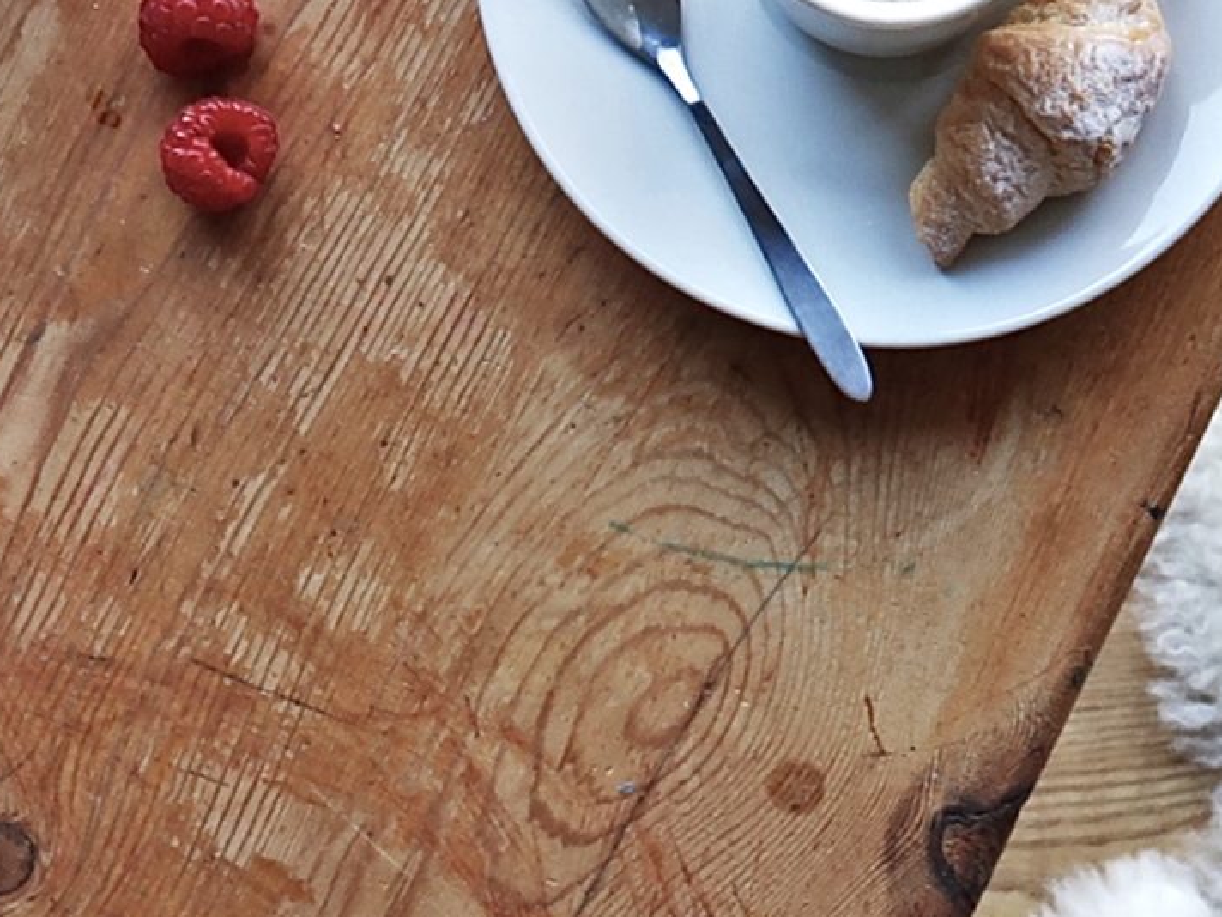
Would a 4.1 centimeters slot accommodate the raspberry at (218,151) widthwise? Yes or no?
Yes
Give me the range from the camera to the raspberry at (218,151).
60.0 centimeters
